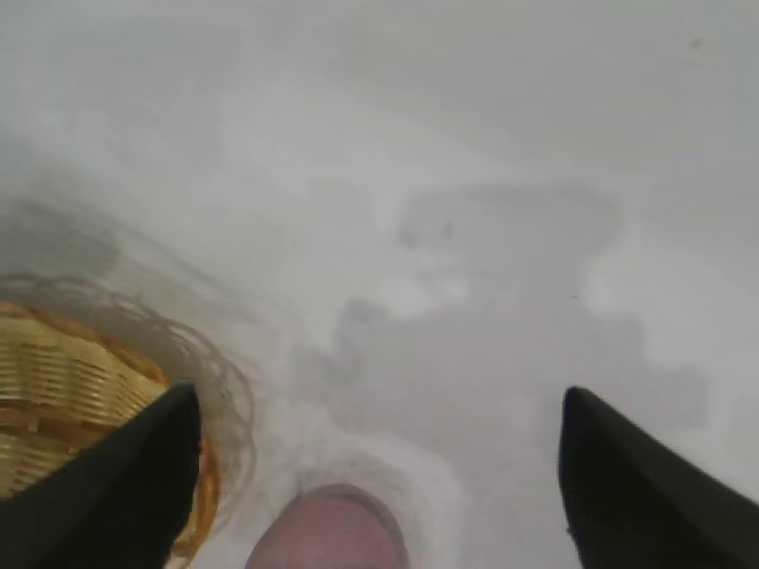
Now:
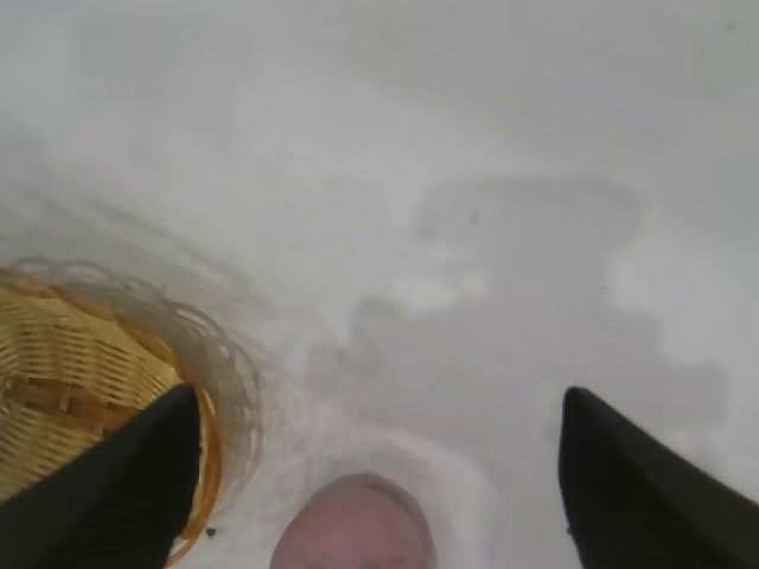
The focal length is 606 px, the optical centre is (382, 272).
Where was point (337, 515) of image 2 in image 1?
[310, 527]
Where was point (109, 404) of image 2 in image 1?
[84, 423]
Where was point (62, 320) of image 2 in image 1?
[31, 339]
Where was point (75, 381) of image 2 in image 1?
[45, 400]
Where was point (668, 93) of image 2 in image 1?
[628, 111]
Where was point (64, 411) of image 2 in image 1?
[34, 432]
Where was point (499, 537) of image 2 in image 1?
[471, 545]
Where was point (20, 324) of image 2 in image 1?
out of view
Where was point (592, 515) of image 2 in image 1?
on the gripper
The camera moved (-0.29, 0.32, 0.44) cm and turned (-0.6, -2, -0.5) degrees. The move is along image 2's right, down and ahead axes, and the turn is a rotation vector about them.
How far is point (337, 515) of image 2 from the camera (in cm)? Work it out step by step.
In image 1: (310, 527)
Lens distortion: small
Corrected for the turn = (310, 527) rotated by (0.6, 2, 0.5) degrees = (329, 518)
Parallax in x = 329 - 337 = -8 px, too small to triangulate
Estimated depth ≈ 22.7 cm
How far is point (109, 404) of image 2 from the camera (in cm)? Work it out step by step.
In image 1: (84, 423)
Lens distortion: small
Corrected for the turn = (84, 423) rotated by (0.6, 2, 0.5) degrees = (109, 411)
Parallax in y = 411 - 404 = 7 px, too small to triangulate
Estimated depth ≈ 27.2 cm
